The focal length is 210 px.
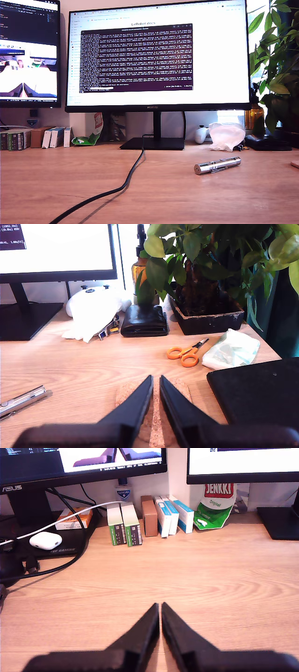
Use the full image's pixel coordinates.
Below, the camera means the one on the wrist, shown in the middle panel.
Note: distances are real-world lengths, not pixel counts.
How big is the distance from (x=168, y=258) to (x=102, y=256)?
11.9 cm

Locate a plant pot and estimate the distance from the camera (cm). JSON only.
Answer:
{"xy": [206, 319], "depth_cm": 40.2}

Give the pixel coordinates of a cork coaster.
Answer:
[180,389]

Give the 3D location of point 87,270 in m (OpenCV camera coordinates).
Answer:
(-0.120, -0.122, 0.392)

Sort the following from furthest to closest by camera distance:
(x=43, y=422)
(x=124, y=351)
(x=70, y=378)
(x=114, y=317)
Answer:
1. (x=114, y=317)
2. (x=124, y=351)
3. (x=70, y=378)
4. (x=43, y=422)

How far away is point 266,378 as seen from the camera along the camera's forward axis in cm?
27.6

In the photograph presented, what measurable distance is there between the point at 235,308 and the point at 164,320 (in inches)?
5.59

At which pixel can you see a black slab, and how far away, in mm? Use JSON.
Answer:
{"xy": [257, 391], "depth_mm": 260}

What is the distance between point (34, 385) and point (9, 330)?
206mm

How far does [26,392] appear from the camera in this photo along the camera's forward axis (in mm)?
311

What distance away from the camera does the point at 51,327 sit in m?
0.48

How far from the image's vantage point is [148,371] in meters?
0.34

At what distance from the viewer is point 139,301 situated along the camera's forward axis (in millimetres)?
494

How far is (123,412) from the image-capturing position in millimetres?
86

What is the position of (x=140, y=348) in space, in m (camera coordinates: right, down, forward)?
(-0.023, 0.022, 0.392)

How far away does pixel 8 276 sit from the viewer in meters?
0.40

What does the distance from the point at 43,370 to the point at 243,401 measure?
302 mm

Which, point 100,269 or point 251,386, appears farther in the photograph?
point 100,269

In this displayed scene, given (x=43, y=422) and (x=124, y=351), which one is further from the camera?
(x=124, y=351)

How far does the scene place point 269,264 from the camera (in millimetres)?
338

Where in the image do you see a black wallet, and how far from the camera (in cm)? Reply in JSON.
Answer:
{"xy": [143, 320], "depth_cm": 43.4}
